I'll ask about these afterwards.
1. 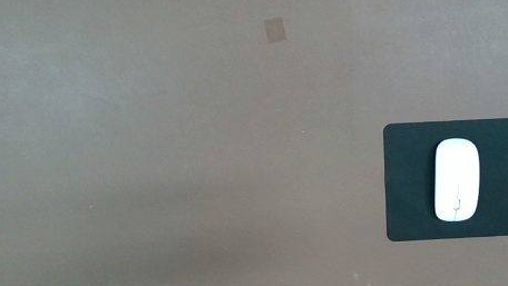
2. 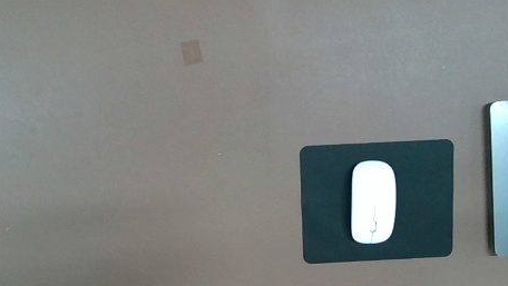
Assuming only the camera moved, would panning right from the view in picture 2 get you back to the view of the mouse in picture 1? no
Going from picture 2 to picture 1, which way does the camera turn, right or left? left
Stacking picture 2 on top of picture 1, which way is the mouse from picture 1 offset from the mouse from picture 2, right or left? right
